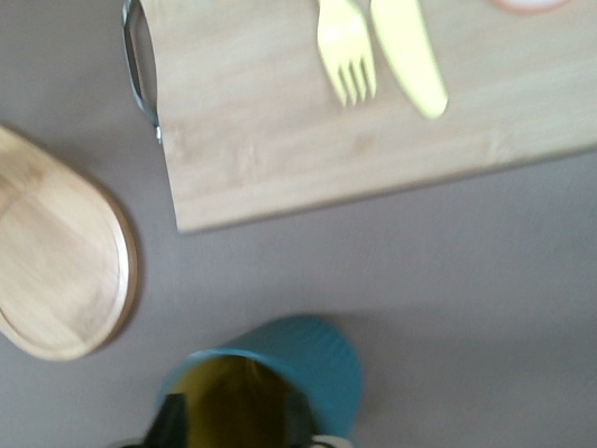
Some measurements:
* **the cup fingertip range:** 79 millimetres
